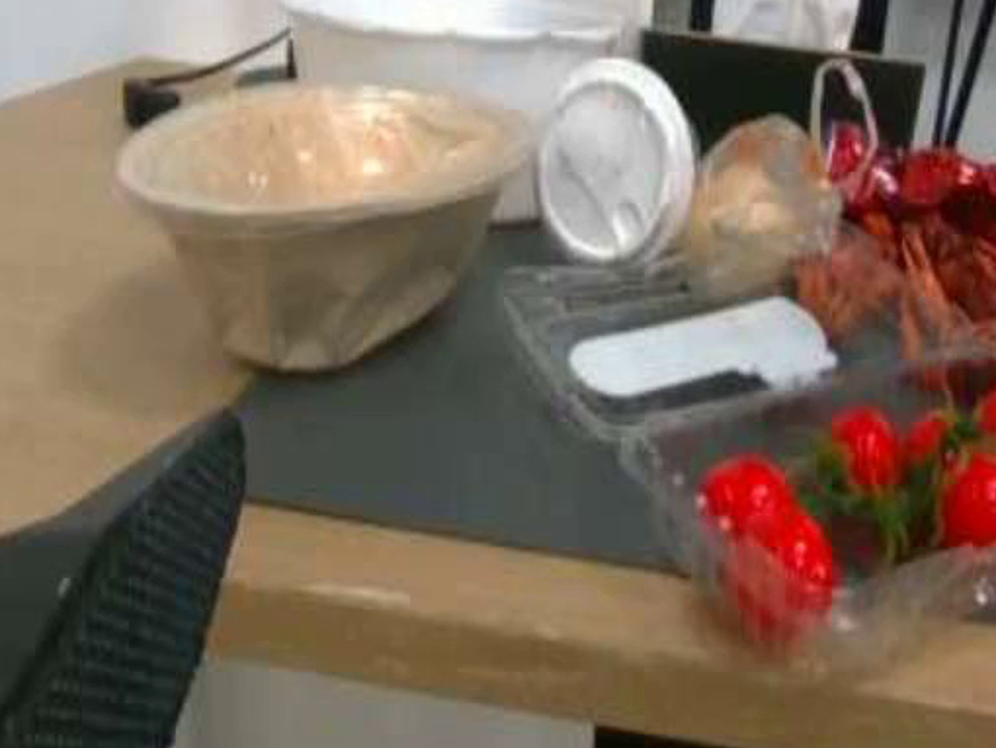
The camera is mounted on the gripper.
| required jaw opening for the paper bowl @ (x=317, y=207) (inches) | 4.6 |
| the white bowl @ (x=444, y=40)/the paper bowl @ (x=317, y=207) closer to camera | paper bowl |
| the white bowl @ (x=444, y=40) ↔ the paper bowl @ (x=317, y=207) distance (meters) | 0.199 |
